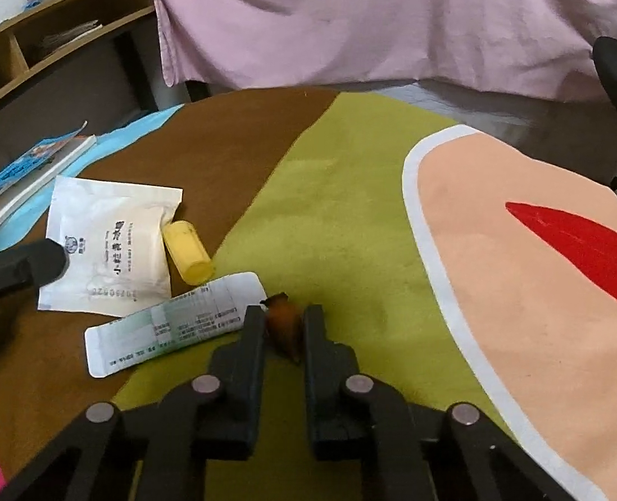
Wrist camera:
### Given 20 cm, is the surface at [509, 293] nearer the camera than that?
yes

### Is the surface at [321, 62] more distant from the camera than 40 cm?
yes

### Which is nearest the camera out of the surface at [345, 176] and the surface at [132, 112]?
the surface at [345, 176]

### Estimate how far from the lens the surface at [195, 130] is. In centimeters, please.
22.2 cm

